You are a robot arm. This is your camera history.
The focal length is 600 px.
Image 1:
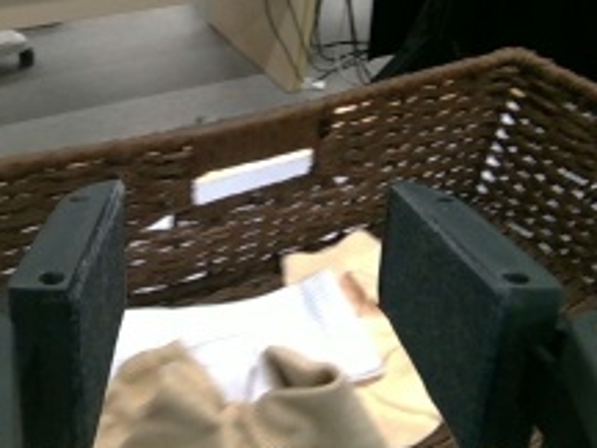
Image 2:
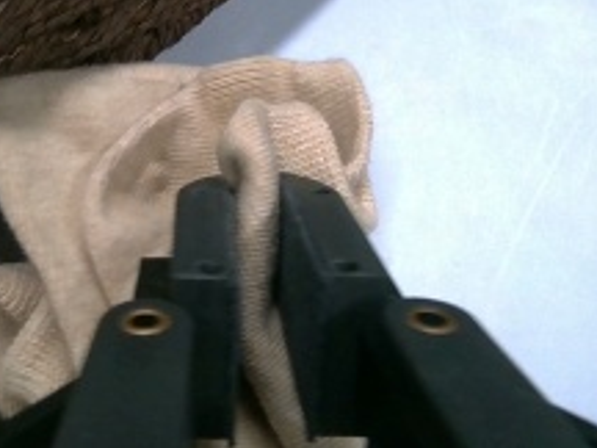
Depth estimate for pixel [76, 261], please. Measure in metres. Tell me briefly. About 0.088 metres from the camera.
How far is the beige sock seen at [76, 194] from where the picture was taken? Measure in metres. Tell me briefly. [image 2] 0.092 metres, roughly.
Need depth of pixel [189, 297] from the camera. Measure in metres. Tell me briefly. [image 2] 0.074 metres from the camera.
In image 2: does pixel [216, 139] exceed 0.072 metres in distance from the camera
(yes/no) yes
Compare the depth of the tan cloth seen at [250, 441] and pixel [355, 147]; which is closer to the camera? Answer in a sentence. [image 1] The tan cloth seen at [250, 441] is in front.
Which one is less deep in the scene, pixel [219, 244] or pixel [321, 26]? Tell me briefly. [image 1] Going with pixel [219, 244].
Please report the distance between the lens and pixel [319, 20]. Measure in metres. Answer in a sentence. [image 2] It's about 0.193 metres away.
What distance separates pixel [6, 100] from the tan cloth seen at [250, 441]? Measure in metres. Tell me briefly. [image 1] Roughly 1.629 metres.
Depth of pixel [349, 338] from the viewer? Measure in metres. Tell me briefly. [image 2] 0.077 metres.
